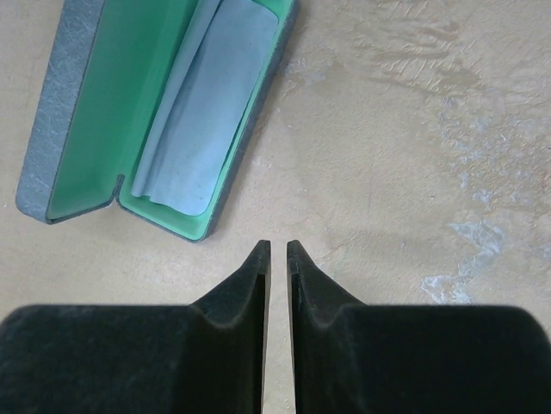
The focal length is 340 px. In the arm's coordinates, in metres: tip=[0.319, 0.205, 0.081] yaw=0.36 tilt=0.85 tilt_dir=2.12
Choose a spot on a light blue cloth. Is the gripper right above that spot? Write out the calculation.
Light blue cloth: at (188, 144)
Spot straight below the gripper: (301, 230)
Gap right in the image ≈ -0.069 m
Gap up in the image ≈ 0.054 m
Image right, in the arm's axes = (cos(yaw), sin(yaw)) = (cos(0.36), sin(0.36)) = (0.936, 0.352)
Image up, in the arm's axes = (-sin(yaw), cos(yaw)) = (-0.352, 0.936)
Move = gap right × image right + gap up × image up = -0.069 × (0.936, 0.352) + 0.054 × (-0.352, 0.936) = (-0.084, 0.026) m
Goal = tip + move = (0.319, 0.205) + (-0.084, 0.026) = (0.235, 0.231) m
Distance to move = √((-0.084)² + 0.026²) = 0.088 m
Lined up (within 0.02 m)? 0.088 ≥ 0.02, so no
